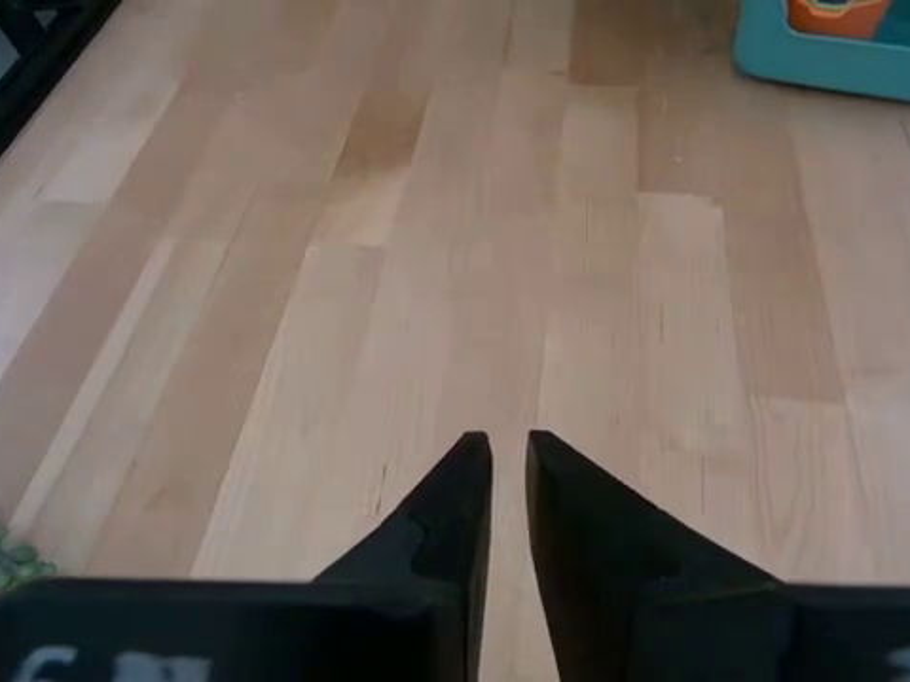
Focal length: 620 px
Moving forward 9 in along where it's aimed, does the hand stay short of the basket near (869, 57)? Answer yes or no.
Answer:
yes
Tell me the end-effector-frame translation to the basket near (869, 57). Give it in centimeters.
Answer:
right: 23.4 cm / up: 9.3 cm / forward: 29.4 cm
